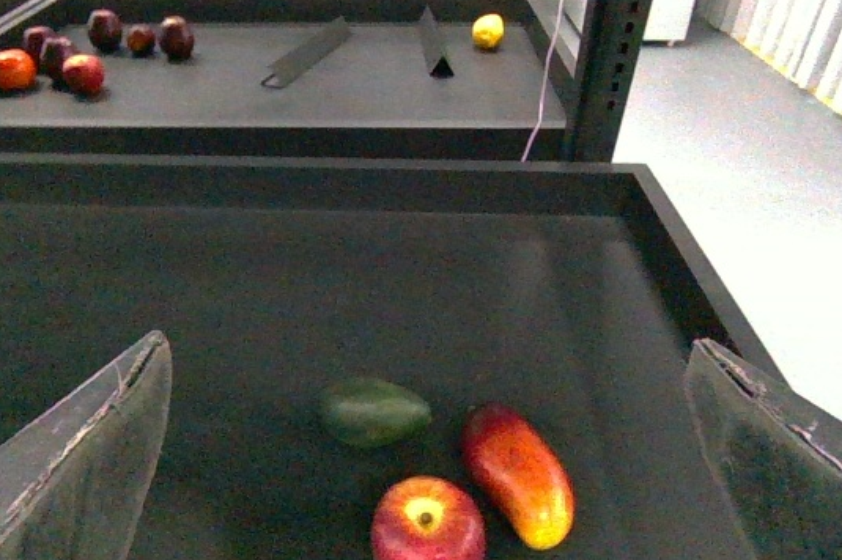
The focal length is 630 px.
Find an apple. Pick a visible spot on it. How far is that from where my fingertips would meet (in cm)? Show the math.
Where the fingertips would meet: at (425, 359), depth ≈ 10.0 cm
Apple: at (428, 535), depth ≈ 42.3 cm
Ahead = object depth - fingertip depth = 42.3 - 10.0 = 32.3 cm
Right of the fingertips ≈ 2.8 cm
Down from the fingertips ≈ 19.3 cm
Straight-line distance = sqrt(ahead^2 + right^2 + down^2) = sqrt(32.3^2 + 2.8^2 + 19.3^2) = 37.7 cm
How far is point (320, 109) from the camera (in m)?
1.13
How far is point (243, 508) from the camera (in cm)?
49.9
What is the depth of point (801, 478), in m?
0.08
